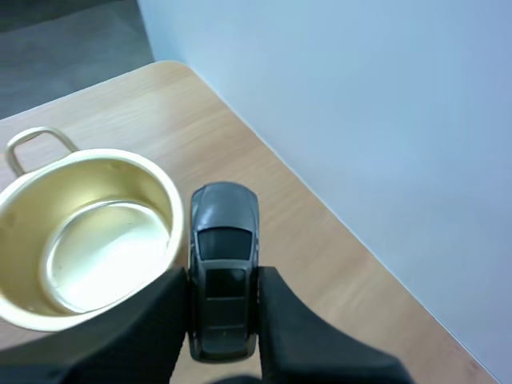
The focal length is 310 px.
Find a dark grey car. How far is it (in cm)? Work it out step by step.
Position in the image: (225, 265)
Endpoints: (220, 360), (226, 182)
Size in the image = √((226 - 220)² + (360 - 182)²) = 178 px
Physical size ≈ 6.6 cm
Depth = focal length × physical size / size in the image = 310 × 6.6 / 178 = 11.5 cm
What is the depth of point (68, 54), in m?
1.539
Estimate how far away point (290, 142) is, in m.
0.363
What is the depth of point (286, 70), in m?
0.296
